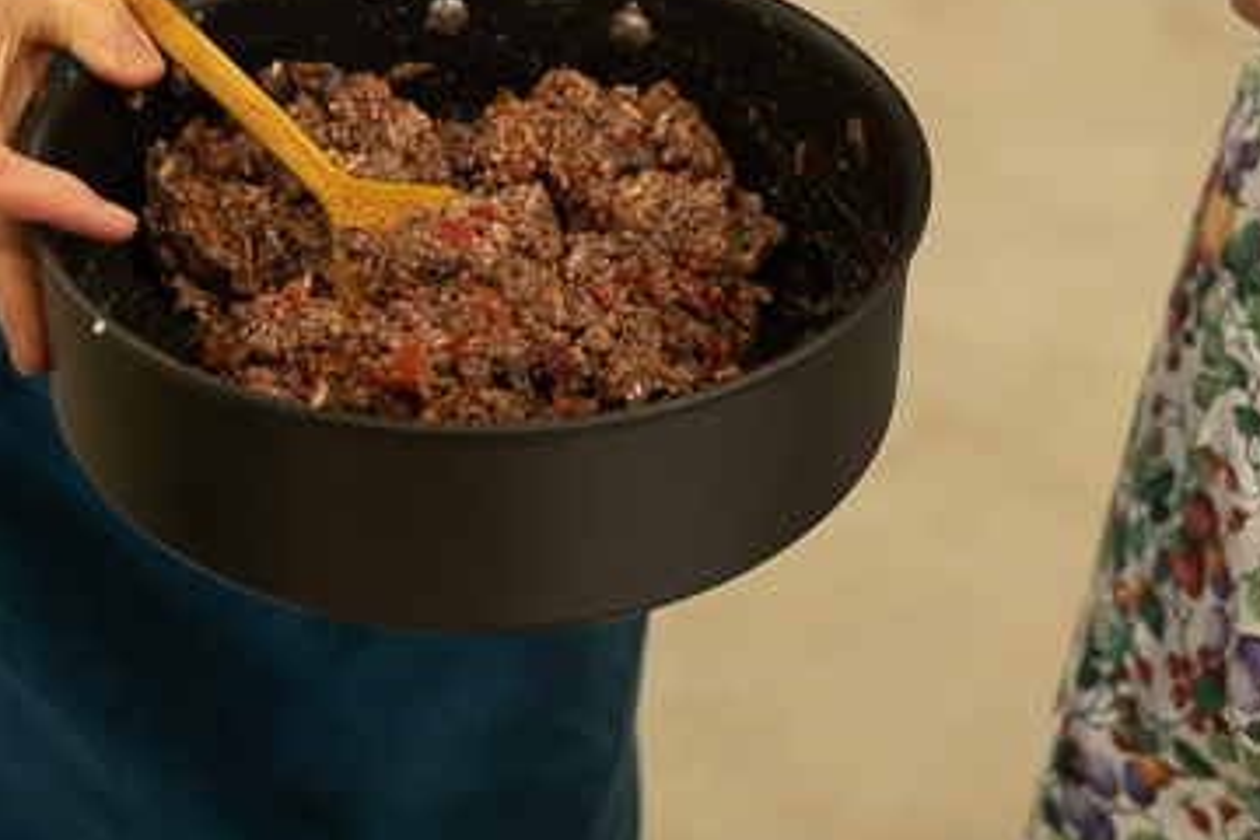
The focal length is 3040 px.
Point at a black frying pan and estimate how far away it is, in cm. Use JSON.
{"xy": [505, 477], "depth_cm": 84.3}
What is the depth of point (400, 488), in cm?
84.7
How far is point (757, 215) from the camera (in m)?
1.06
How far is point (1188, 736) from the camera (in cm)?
122.2
